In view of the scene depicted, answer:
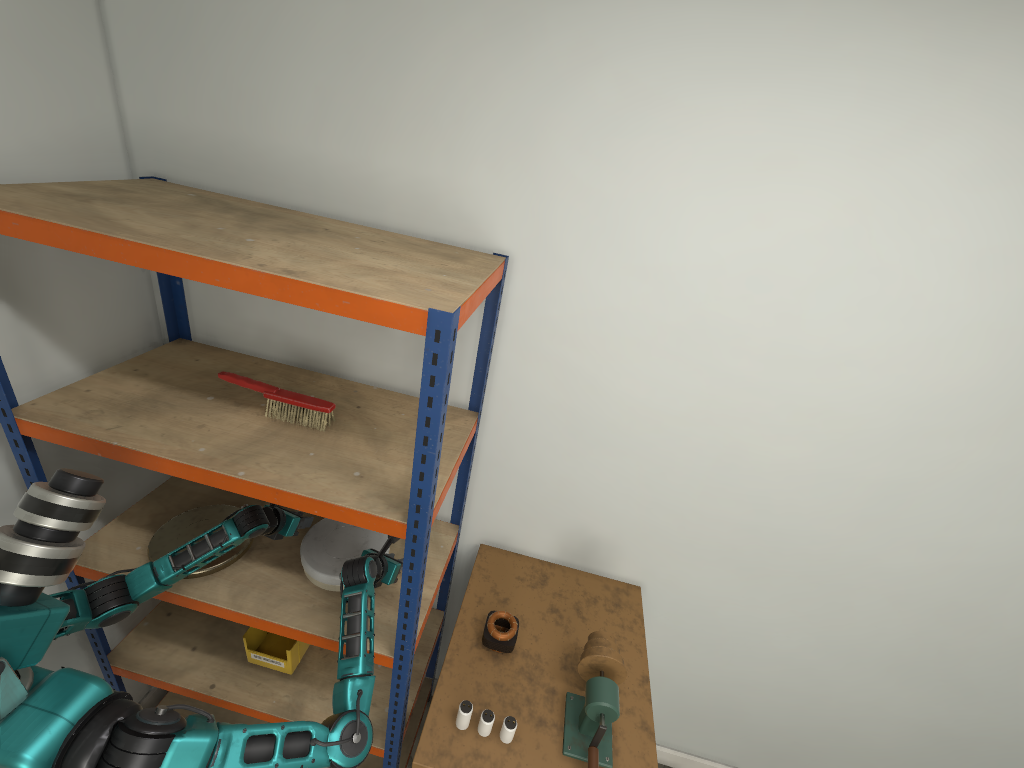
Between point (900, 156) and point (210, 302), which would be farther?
point (210, 302)

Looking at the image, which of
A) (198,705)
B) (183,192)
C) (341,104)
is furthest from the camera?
(198,705)

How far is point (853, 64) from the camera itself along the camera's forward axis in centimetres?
80.3

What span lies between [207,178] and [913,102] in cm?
147.4

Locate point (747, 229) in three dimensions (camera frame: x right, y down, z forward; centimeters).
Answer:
(48.8, -32.0, 94.3)

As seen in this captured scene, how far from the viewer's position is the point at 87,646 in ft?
4.347

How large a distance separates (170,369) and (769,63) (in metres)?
1.477

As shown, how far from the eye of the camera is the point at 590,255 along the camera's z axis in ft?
3.345

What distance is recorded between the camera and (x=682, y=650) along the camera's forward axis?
1.519m

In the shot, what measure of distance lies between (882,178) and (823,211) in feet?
0.346

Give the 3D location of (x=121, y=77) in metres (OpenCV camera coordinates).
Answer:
(-0.880, -0.691, 1.026)

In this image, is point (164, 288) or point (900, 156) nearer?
point (900, 156)

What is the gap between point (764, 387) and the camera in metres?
1.082

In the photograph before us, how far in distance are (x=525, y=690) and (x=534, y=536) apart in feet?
1.366

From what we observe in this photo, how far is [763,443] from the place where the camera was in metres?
1.145

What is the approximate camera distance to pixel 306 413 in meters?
1.067

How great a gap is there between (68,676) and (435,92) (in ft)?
3.807

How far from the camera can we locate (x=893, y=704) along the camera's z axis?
1.461 m

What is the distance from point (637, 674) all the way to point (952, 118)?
1355 mm

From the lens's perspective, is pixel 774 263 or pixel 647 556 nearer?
pixel 774 263

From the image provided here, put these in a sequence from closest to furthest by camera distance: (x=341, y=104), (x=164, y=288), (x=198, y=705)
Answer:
(x=341, y=104), (x=164, y=288), (x=198, y=705)

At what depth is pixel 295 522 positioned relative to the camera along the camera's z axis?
1.156 meters

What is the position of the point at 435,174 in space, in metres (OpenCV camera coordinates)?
(-0.168, -0.461, 1.001)
